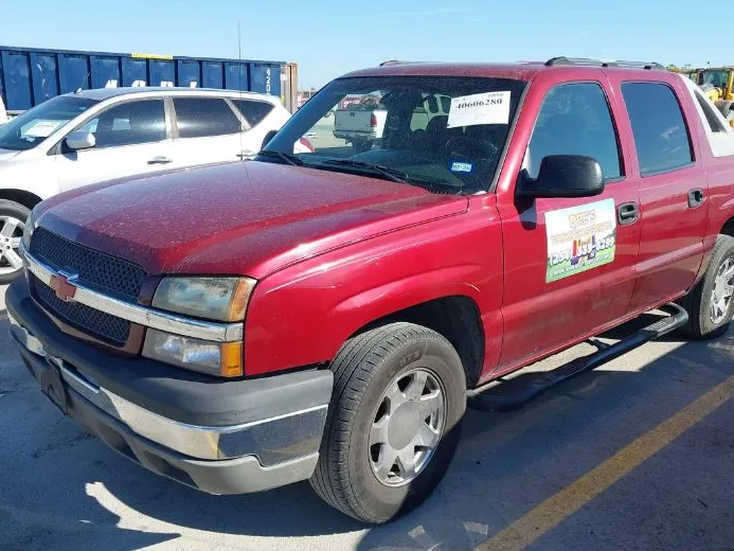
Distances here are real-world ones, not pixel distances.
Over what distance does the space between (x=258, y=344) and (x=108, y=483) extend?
1417 millimetres

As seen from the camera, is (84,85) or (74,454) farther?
(84,85)

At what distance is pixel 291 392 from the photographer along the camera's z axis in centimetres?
240

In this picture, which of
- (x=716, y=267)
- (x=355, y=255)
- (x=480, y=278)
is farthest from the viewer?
(x=716, y=267)

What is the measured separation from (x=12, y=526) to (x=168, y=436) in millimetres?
1083

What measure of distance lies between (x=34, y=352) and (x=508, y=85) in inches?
97.1

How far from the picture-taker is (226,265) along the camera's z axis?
237 cm

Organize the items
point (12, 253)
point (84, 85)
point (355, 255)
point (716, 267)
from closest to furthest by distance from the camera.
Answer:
1. point (355, 255)
2. point (716, 267)
3. point (12, 253)
4. point (84, 85)

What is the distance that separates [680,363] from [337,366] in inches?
125

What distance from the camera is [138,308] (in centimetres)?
244

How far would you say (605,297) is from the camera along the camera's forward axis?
376 centimetres

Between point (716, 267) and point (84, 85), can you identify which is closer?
point (716, 267)

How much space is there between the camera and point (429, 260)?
2.78m

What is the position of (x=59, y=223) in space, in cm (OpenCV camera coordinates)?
(-129, -22, 297)

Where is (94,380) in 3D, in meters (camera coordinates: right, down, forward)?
(-1.00, 0.39, 2.59)

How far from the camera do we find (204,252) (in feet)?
8.02

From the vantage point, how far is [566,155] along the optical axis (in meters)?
3.16

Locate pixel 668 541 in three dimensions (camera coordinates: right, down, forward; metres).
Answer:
(1.24, 1.10, 2.91)

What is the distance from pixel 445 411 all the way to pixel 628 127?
195cm

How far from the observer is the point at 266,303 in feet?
7.72

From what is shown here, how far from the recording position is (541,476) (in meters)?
3.39

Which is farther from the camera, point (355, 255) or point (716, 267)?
point (716, 267)

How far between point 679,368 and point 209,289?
141 inches
